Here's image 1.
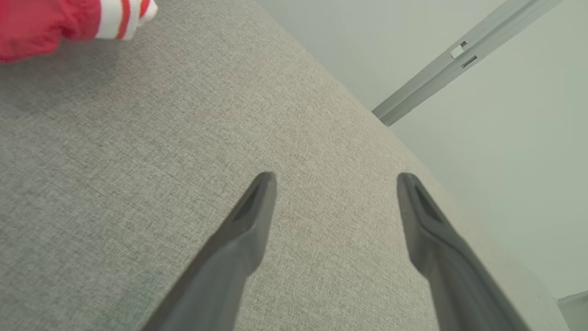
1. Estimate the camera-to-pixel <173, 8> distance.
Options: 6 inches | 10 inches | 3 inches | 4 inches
10 inches
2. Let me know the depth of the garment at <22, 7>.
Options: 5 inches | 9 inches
5 inches
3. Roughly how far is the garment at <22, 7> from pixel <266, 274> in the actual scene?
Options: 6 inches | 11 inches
6 inches
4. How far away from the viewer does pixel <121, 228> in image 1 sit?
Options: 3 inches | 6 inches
6 inches
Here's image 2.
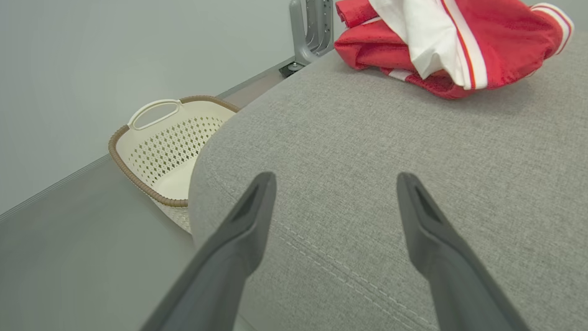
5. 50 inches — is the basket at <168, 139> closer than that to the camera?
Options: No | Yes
Yes
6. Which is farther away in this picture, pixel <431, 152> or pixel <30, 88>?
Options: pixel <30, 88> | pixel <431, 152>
pixel <30, 88>
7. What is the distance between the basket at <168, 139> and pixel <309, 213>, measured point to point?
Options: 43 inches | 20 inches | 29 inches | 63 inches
20 inches
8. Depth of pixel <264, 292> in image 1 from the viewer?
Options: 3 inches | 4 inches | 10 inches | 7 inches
7 inches
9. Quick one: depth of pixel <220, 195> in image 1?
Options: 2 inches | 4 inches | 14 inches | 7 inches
7 inches
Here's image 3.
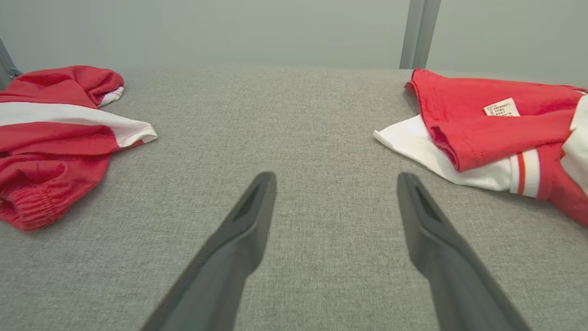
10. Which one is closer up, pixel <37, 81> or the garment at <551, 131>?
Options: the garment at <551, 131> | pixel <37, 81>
the garment at <551, 131>
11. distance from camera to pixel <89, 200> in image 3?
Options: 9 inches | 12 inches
9 inches
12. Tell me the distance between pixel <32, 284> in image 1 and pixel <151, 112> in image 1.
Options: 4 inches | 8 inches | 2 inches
4 inches
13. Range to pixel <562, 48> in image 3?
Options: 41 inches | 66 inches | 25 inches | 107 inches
25 inches
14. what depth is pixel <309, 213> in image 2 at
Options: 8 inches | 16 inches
8 inches
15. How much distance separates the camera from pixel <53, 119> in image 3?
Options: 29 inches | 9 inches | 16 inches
9 inches
